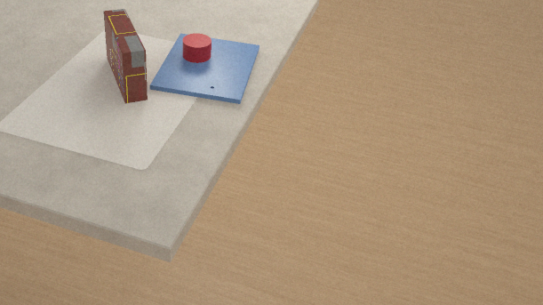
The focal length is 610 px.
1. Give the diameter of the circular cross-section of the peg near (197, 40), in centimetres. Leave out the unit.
5
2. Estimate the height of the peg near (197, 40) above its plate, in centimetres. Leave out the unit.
3
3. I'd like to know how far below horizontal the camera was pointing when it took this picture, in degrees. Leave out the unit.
39
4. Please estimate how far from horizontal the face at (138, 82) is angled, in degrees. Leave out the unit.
90
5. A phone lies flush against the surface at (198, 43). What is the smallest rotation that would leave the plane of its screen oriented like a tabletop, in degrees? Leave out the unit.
1
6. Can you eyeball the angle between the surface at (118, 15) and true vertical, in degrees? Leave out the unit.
90
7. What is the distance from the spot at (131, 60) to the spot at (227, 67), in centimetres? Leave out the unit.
21
